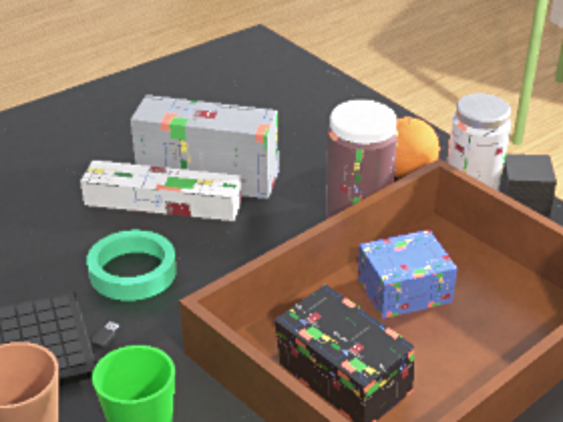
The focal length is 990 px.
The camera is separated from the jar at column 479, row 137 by 47 inches.
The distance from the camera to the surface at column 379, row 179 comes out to 47 inches.
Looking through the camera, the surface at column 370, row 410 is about 38 inches away.
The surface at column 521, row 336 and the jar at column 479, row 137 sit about 10 inches from each other.
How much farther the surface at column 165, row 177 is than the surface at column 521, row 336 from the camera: 7 inches.
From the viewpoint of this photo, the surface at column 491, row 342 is 42 inches away.
